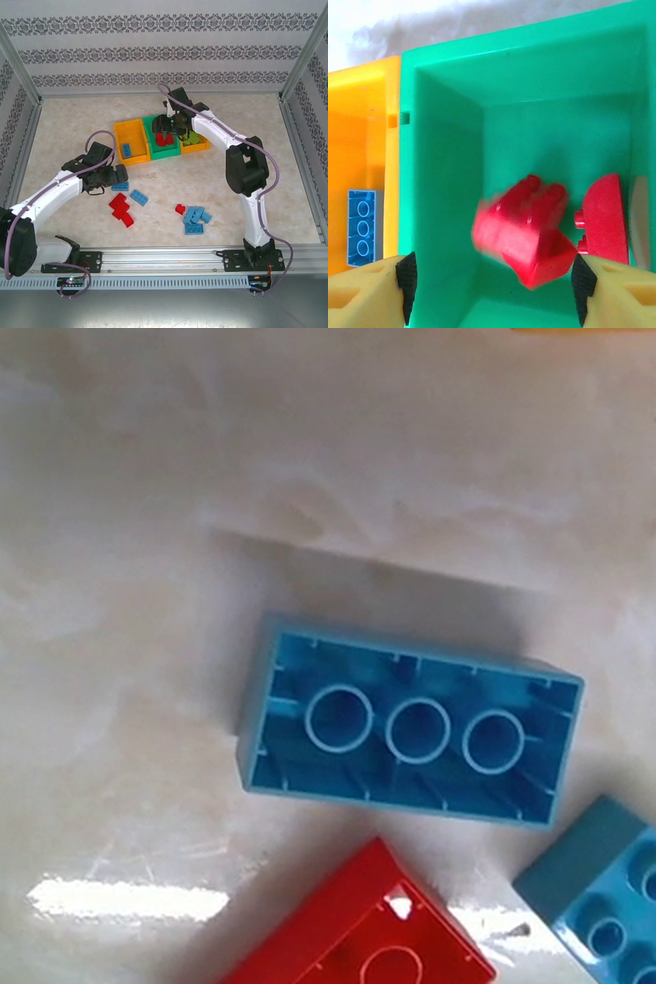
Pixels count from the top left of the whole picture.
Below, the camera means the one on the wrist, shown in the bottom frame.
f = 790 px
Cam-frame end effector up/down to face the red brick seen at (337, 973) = Down.
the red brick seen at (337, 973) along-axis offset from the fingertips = 4 cm.
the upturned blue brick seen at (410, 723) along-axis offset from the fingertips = 6 cm.
